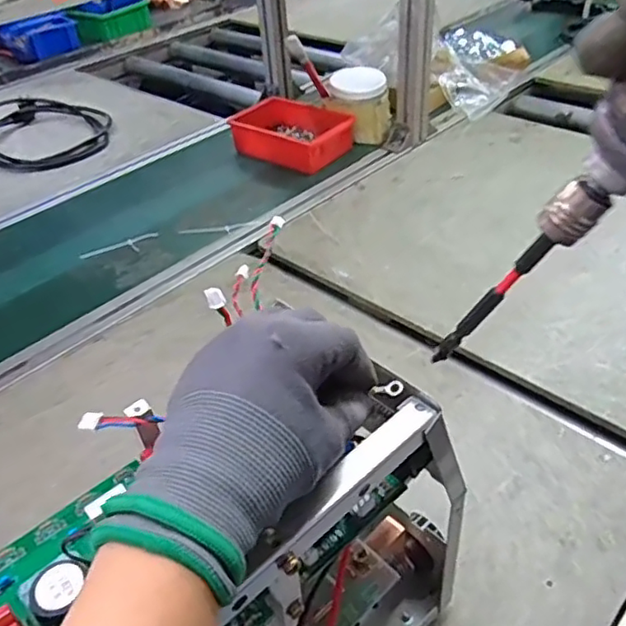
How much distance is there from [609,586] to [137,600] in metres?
0.41

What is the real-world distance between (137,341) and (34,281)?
0.23 meters

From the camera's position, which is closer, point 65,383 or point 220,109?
point 65,383

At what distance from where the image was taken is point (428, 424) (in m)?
0.31

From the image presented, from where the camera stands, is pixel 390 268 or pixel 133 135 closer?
pixel 390 268

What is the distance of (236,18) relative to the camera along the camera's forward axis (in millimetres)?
2003

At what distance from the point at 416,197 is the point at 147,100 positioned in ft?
2.34

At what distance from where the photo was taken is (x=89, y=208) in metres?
0.99

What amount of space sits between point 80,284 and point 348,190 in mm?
433

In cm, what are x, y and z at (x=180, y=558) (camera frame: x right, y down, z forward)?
(-4.5, 8.4, 20.7)

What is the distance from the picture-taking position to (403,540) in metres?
0.45

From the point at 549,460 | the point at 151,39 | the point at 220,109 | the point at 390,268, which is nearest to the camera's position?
the point at 549,460

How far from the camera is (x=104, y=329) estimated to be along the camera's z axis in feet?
2.48

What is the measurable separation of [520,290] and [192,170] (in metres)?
0.63

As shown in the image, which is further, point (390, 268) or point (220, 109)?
point (220, 109)

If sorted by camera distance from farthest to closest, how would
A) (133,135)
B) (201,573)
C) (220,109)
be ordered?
(220,109) → (133,135) → (201,573)

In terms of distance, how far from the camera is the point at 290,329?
0.26 meters

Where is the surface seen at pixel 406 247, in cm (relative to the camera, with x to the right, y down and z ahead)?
(12.8, -9.0, 83.4)

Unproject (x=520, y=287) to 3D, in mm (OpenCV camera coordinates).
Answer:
(256, -31, 752)

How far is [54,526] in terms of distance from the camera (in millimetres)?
319

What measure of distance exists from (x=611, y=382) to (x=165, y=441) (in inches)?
20.88

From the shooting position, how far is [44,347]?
754 mm

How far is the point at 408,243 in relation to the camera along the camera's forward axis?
2.771 feet
